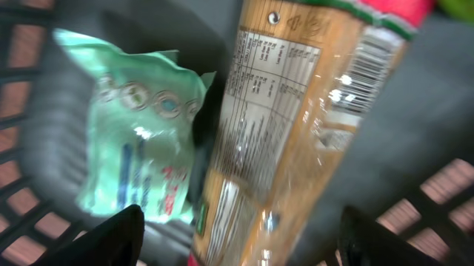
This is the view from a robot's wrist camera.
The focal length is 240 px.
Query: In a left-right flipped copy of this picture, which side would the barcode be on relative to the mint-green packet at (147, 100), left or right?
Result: left
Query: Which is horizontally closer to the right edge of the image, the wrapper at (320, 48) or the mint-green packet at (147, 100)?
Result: the wrapper
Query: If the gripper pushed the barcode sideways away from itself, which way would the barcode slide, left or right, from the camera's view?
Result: right
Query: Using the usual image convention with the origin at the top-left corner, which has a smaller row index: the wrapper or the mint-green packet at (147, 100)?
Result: the wrapper
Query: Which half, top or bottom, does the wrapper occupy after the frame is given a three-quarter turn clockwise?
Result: top
